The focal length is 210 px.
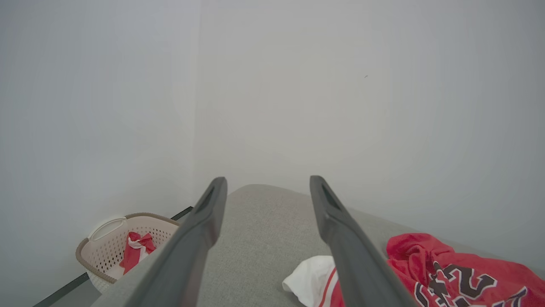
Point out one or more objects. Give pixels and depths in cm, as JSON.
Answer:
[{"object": "beige perforated basket", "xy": [106, 252], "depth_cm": 60.4}]

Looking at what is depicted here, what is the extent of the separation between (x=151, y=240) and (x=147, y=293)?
2.667 ft

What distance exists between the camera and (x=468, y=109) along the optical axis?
49.5 centimetres

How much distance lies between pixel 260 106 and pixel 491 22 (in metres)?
0.597

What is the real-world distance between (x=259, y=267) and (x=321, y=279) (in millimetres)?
98

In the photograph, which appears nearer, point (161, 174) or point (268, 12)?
point (268, 12)

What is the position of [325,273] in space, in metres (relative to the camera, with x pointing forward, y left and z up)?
(0.256, -0.066, -0.156)

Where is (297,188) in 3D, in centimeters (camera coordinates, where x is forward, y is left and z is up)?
(71.6, -8.7, -14.2)

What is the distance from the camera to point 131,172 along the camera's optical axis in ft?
2.116

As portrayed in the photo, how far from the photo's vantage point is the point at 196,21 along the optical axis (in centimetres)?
67.4

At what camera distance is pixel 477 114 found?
491mm

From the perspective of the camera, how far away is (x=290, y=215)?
429mm

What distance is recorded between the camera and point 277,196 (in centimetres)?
50.6

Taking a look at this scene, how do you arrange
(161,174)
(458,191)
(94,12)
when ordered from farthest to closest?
(161,174), (458,191), (94,12)

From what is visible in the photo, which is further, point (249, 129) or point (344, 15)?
point (249, 129)

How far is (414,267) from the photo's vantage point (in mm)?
295

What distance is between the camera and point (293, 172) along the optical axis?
70.7 centimetres

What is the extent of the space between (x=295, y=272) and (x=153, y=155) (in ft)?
2.061
